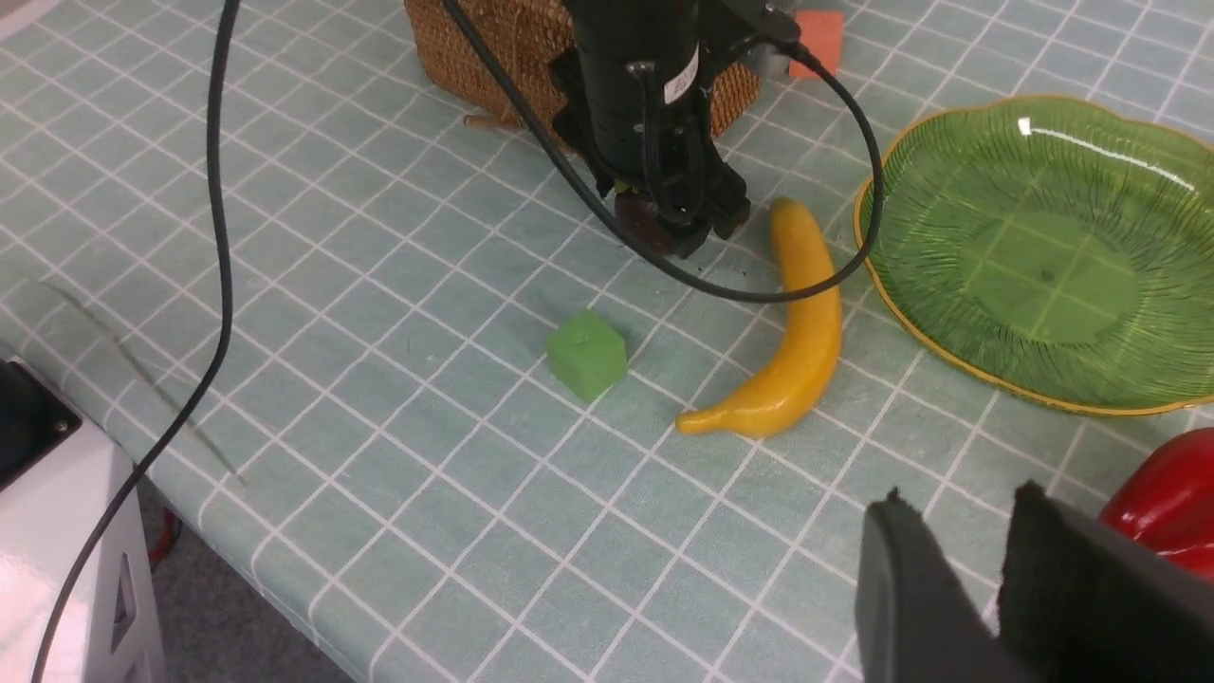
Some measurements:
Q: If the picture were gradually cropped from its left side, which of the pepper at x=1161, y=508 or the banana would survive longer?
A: the pepper
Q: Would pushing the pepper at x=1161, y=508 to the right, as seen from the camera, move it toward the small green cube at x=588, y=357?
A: no
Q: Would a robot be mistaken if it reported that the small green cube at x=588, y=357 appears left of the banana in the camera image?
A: no
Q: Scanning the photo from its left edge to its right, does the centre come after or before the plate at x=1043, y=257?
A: before
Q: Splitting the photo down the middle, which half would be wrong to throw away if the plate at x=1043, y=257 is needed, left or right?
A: right
